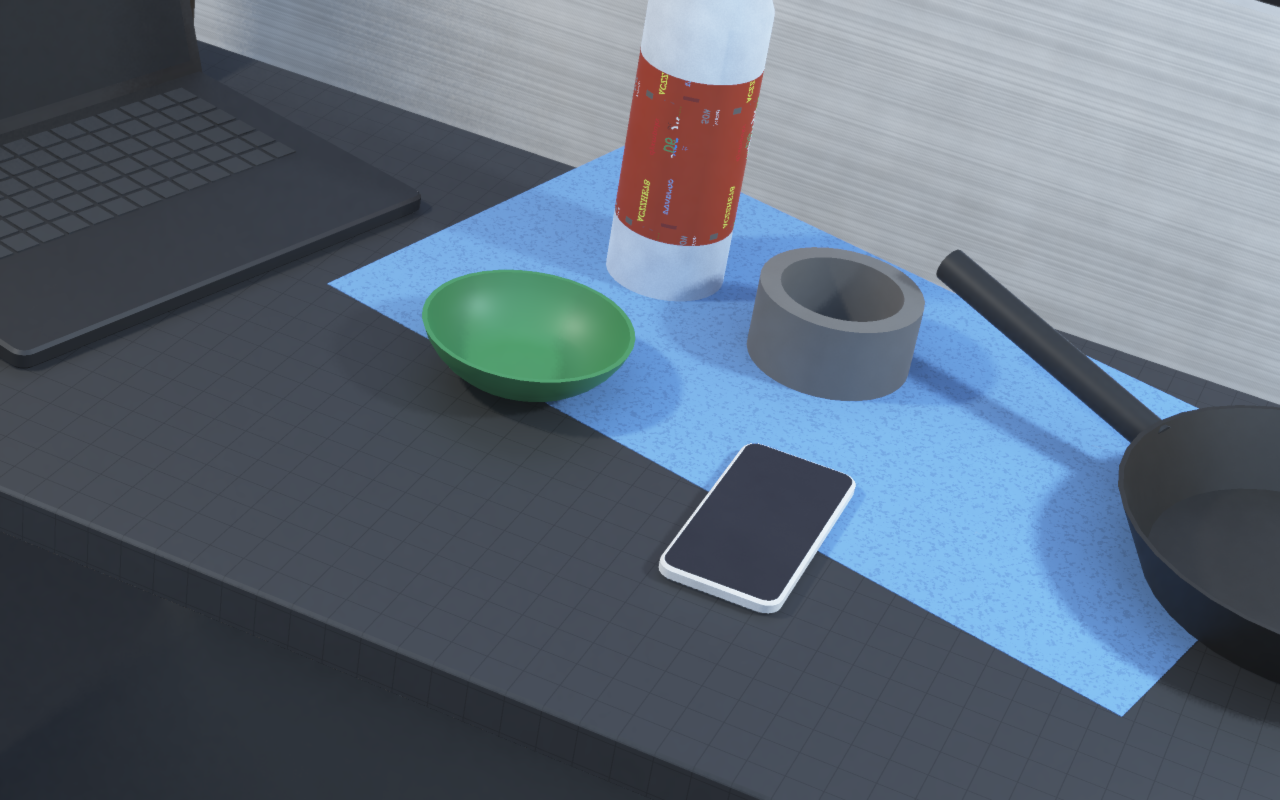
> is the phone at (758, 528) closer than 0.9 m to the camera
Yes or no?
No.
> Which of the point at (430, 106) and the point at (926, 655) is the camera farther from?
The point at (430, 106).
> What's the distance to the bowl at (527, 333) from the camera position? Give it in metres.
About 1.4 m.
> does the point at (164, 259) exceed 0.8 m in distance from the camera
Yes or no?
Yes.
